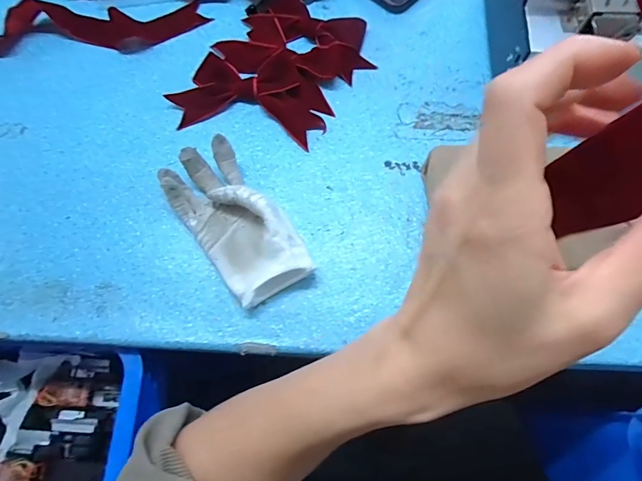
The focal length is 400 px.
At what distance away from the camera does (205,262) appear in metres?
0.368

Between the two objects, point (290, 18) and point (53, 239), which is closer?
point (53, 239)

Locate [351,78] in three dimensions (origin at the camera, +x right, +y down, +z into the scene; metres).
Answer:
(0.033, -0.178, 0.441)

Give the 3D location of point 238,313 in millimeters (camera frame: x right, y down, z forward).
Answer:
(-74, 65, 355)

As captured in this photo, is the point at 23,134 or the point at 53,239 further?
the point at 23,134

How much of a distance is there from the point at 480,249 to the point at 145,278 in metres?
0.320

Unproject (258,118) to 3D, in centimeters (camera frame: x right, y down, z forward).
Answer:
(-6.6, -13.0, 42.3)

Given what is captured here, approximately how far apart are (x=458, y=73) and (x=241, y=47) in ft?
0.803

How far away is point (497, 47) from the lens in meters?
0.449

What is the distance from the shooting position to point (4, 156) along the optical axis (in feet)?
1.328

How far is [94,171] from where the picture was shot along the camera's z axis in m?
0.404

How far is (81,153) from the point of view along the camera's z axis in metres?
0.411

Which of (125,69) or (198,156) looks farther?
(125,69)

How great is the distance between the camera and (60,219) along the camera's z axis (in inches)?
14.94

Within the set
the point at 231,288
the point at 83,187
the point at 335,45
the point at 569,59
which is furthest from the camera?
the point at 335,45

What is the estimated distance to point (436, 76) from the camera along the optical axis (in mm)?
444

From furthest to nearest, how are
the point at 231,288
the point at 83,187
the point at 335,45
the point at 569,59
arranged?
the point at 335,45 > the point at 83,187 > the point at 231,288 > the point at 569,59

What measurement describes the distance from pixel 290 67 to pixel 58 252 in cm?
29.3

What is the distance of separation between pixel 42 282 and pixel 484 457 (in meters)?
0.445

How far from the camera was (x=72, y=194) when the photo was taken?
389mm

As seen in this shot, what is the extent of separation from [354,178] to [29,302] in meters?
0.320

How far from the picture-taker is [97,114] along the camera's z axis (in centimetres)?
42.4

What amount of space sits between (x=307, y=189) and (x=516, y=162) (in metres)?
0.288
